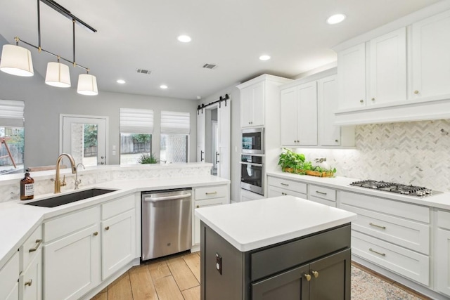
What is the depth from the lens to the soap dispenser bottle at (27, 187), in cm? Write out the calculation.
Edge pixels: (27, 170), (26, 200)
True size across the line of sight ≈ 25.8 cm
Apparent size = √((27 - 26)² + (200 - 170)²) = 30 px
Focal length ≈ 220 px
Depth = focal length × true size / apparent size = 220 × 25.8 / 30 = 189.2 cm
